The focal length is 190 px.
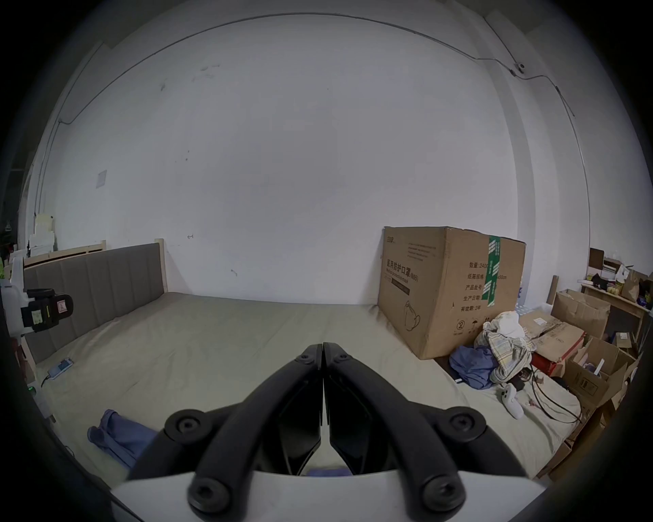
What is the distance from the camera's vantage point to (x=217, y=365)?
0.52m

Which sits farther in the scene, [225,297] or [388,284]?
[225,297]

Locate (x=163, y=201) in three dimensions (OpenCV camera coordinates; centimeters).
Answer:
(-116.3, -43.3, 101.4)

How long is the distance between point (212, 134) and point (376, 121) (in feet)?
3.61

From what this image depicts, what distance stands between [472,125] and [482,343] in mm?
1669

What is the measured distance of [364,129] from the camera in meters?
1.04

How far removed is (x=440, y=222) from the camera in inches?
45.93

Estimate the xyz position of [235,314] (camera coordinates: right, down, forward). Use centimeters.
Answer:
(-47.7, 27.5, 91.8)

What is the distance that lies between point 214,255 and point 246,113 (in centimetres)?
97.1

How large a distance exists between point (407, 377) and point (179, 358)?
782 mm

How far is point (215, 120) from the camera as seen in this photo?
3.126 feet

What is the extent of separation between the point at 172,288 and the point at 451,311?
5.439 ft

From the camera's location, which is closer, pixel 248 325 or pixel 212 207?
pixel 248 325

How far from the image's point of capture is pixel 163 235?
105.3 centimetres

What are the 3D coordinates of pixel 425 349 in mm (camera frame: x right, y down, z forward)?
(369, 330, 615)

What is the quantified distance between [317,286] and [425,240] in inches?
28.00

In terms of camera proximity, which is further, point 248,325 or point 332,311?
point 332,311

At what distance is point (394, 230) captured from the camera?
993 mm

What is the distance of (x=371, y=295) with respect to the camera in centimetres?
121.8

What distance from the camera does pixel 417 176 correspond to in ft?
3.63

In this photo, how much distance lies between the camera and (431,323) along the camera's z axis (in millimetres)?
597
